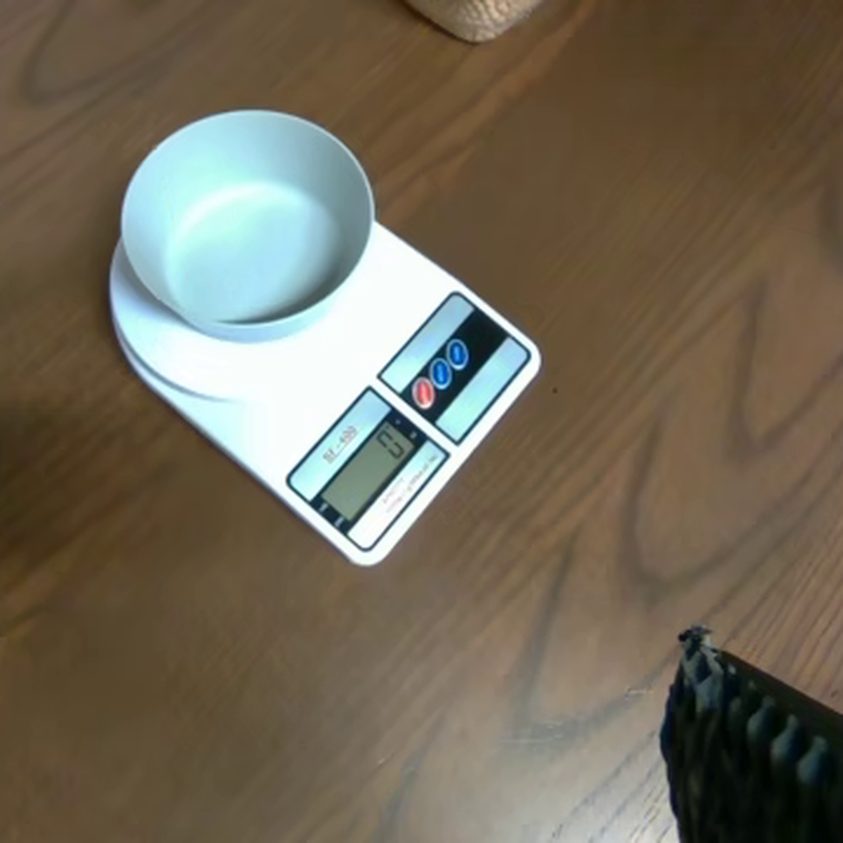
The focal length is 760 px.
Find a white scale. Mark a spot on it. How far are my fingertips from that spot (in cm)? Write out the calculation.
Where the fingertips would meet: pixel (305, 690), depth ≈ 9.5 cm
White scale: pixel (350, 408), depth ≈ 39.4 cm
Forward = object depth - fingertip depth = 39.4 - 9.5 = 29.9 cm
Right of the fingertips ≈ 2.0 cm
Down from the fingertips ≈ -4.0 cm
Total distance = √(forward² + right² + down²) = √(29.9² + 2.0² + (-4.0)²) = 30.2 cm
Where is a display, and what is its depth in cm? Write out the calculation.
Position in the image: (387, 448)
Edge pixels: (334, 509), (401, 433)
Apparent size = √((401 - 334)² + (509 - 433)²) = 101 px
Physical size ≈ 5.2 cm
Distance = focal length · physical size / apparent size = 760 · 5.2 / 101 = 39.1 cm
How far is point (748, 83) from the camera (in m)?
0.484
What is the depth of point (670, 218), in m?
0.452
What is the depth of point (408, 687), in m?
0.370
